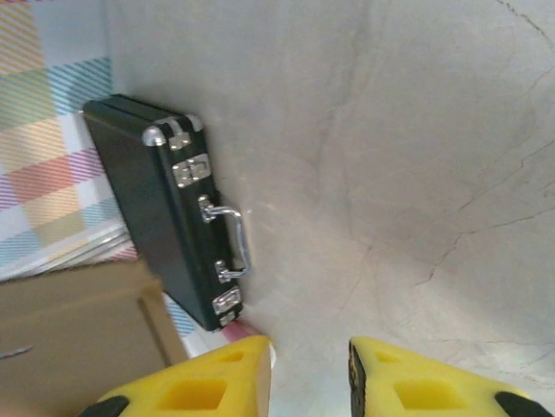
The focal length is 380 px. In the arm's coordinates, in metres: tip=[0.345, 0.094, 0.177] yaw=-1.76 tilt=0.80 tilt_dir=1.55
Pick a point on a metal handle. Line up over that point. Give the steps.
Metal handle: pixel (209, 211)
Where the gripper would land: (538, 155)
Offset right in the picture ≈ -0.295 m
Offset up in the picture ≈ -0.151 m
Picture right, in the arm's axes = (cos(yaw), sin(yaw)) = (cos(-1.76), sin(-1.76)) = (-0.188, -0.982)
Picture up, in the arm's axes = (-sin(yaw), cos(yaw)) = (0.982, -0.188)
Move = offset right × picture right + offset up × picture up = -0.295 × (-0.188, -0.982) + (-0.151) × (0.982, -0.188) = (-0.093, 0.318) m
Target = tip + move = (0.345, 0.094) + (-0.093, 0.318) = (0.252, 0.412) m
Distance to move = √((-0.093)² + 0.318²) = 0.331 m
Lined up before the move (within 0.02 m)? 0.331 ≥ 0.02, so no
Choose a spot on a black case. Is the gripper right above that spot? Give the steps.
Black case: pixel (152, 147)
Where the gripper would land: (538, 155)
Offset right in the picture ≈ -0.313 m
Offset up in the picture ≈ -0.065 m, ignoring height (the point only appears above the landing spot because of the viewpoint)
Picture right, in the arm's axes = (cos(yaw), sin(yaw)) = (cos(-1.76), sin(-1.76)) = (-0.188, -0.982)
Picture up, in the arm's axes = (-sin(yaw), cos(yaw)) = (0.982, -0.188)
Move = offset right × picture right + offset up × picture up = -0.313 × (-0.188, -0.982) + (-0.065) × (0.982, -0.188) = (-0.005, 0.320) m
Target = tip + move = (0.345, 0.094) + (-0.005, 0.320) = (0.340, 0.414) m
Distance to move = √((-0.005)² + 0.320²) = 0.320 m
Lined up (within 0.02 m)? 0.320 ≥ 0.02, so no
